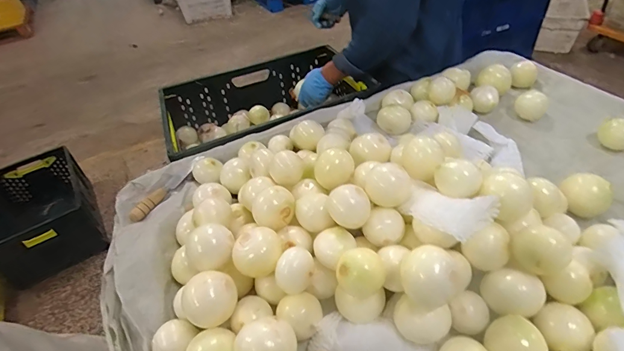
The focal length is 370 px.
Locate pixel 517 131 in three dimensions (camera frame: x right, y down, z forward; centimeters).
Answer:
(49.5, -10.5, 88.1)

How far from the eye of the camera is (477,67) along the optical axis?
102.2cm

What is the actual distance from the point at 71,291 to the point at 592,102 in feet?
6.63

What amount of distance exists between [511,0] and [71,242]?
94.74 inches

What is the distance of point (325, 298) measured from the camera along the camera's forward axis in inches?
23.44

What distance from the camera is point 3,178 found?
1.75 meters

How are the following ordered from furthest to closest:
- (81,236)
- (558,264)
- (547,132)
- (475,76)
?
1. (81,236)
2. (475,76)
3. (547,132)
4. (558,264)

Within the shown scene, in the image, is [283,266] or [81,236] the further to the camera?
[81,236]

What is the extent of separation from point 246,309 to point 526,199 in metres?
0.45

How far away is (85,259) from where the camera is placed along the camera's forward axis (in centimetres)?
170.1

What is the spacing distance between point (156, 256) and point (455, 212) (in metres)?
0.50

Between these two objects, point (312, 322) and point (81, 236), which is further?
point (81, 236)

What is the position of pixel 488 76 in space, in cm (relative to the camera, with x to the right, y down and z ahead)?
(47.5, -26.5, 98.6)

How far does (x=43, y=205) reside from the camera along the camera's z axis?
190.6 cm

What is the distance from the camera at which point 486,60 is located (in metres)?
1.04

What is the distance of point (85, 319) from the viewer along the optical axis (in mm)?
1519

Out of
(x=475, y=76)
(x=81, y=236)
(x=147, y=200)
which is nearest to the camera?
(x=147, y=200)

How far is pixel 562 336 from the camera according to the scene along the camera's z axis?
19.81 inches

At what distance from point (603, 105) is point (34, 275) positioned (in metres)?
2.13

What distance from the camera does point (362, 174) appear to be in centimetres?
65.7

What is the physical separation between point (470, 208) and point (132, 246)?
1.852 ft

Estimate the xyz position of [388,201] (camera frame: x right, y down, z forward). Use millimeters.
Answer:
(122, 41, 585)

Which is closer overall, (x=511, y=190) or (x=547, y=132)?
(x=511, y=190)
